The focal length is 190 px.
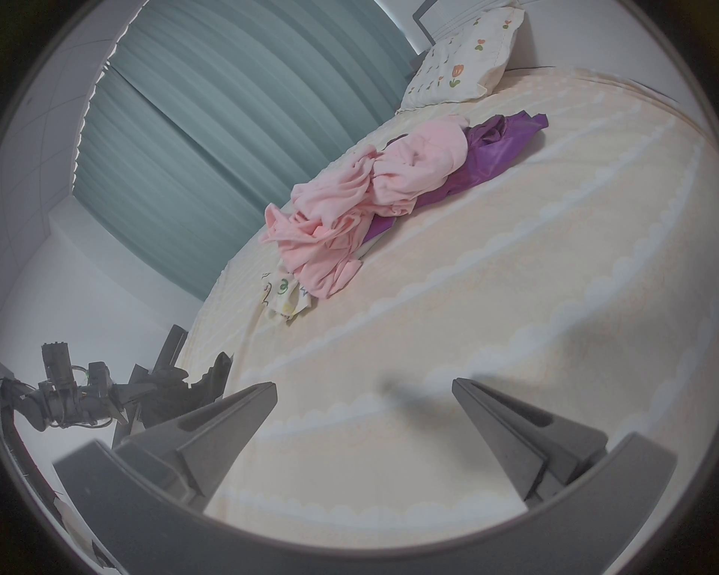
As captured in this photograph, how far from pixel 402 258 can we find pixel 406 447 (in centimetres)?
16.2

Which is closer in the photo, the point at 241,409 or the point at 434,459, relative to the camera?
the point at 241,409

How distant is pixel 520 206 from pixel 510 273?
7.5 cm

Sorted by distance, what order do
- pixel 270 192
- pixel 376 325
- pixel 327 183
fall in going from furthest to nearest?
1. pixel 270 192
2. pixel 327 183
3. pixel 376 325

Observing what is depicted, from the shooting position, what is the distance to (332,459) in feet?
0.369

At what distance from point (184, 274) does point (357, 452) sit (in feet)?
9.013

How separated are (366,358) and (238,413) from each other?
0.107 metres

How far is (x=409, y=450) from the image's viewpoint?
9.2 centimetres

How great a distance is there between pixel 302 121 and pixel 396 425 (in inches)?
61.61

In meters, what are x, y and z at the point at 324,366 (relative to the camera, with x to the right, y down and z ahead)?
(-0.032, 0.074, 0.173)

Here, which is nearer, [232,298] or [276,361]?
[276,361]

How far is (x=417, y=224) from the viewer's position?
21.1 centimetres

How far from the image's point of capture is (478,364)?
0.326ft

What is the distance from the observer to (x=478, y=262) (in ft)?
0.448

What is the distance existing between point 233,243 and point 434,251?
2.012 meters

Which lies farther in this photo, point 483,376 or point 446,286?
point 446,286

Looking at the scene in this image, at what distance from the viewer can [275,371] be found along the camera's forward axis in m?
0.213

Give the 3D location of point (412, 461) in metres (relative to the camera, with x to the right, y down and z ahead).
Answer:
(0.031, 0.100, 0.087)

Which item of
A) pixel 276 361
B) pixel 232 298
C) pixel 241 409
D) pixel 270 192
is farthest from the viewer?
pixel 270 192

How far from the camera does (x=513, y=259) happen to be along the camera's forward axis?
118 mm

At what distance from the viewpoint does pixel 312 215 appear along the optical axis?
187 millimetres

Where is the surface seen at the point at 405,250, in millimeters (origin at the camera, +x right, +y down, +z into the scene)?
(49, -40, 198)

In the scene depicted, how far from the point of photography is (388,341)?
149mm
